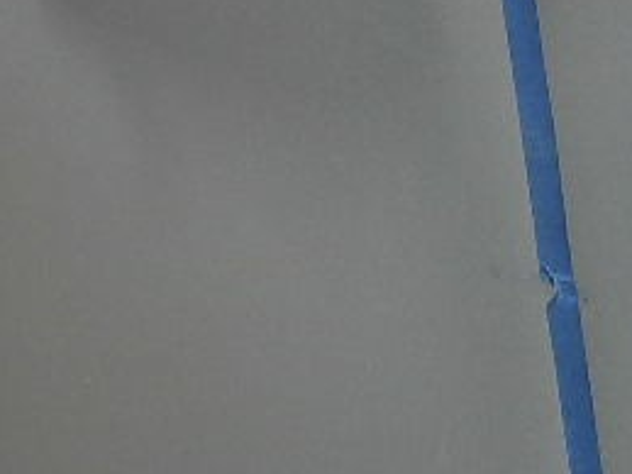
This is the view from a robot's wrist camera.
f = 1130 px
- From this vantage point, how far off is the spot at (215, 230)? Measure in centimetres. Answer in JSON.
- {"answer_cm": 36.0}
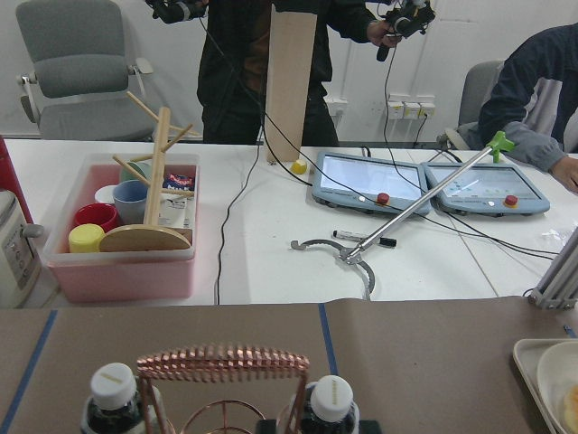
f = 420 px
- From this vantage point, how far off is the spot at (197, 168)? Measure in centimetres. Answer in JSON.
- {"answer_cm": 91.7}
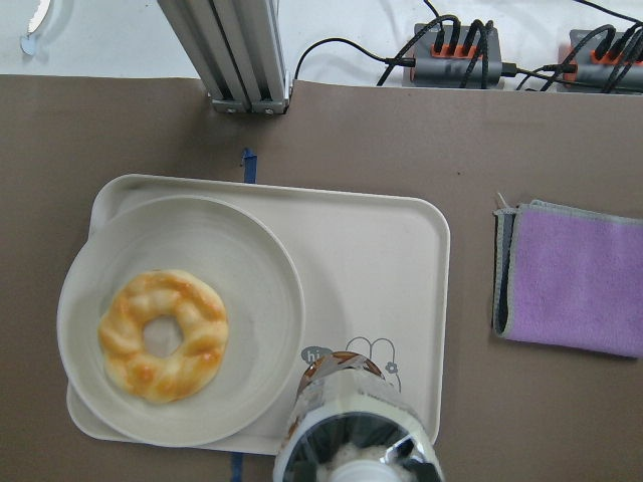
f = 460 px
- From this vantage point, how far off is the spot at (316, 403)? Measure in centimetres. Answer in JSON.
- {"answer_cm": 21.6}
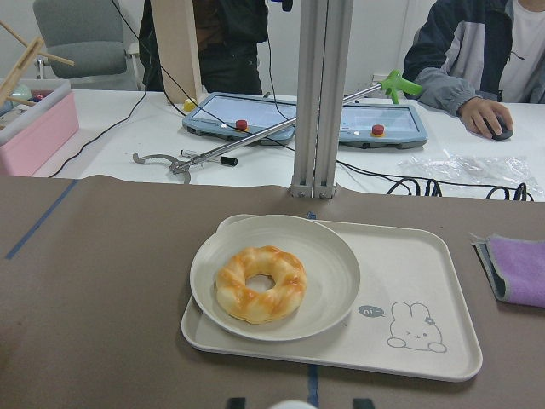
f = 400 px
- From this vantage point, how far off is the spot at (423, 210)? Measure in centimetres. Answer in JSON.
- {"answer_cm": 61.0}
